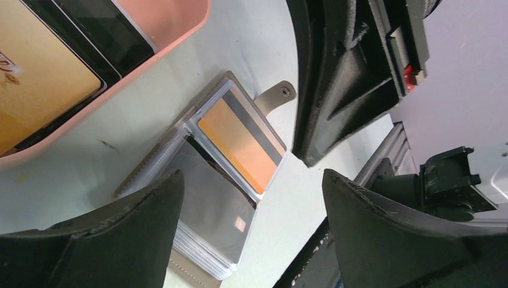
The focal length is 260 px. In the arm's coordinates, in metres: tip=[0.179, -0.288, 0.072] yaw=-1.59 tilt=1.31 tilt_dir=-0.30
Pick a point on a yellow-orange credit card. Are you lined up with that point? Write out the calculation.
Yellow-orange credit card: at (232, 124)
Where the gripper would land if lowered vertically: (204, 184)
Offset right in the image ≈ 0.027 m
Offset up in the image ≈ 0.055 m
Image right, in the arm's axes = (cos(yaw), sin(yaw)) = (cos(-1.59), sin(-1.59)) = (-0.019, -1.000)
Image up, in the arm's axes = (-sin(yaw), cos(yaw)) = (1.000, -0.019)
Move = offset right × image right + offset up × image up = 0.027 × (-0.019, -1.000) + 0.055 × (1.000, -0.019) = (0.054, -0.028) m
Target = tip + move = (0.179, -0.288) + (0.054, -0.028) = (0.233, -0.316) m
Distance to move = √(0.054² + (-0.028)²) = 0.061 m
Lined up (within 0.02 m)? 0.061 ≥ 0.02, so no
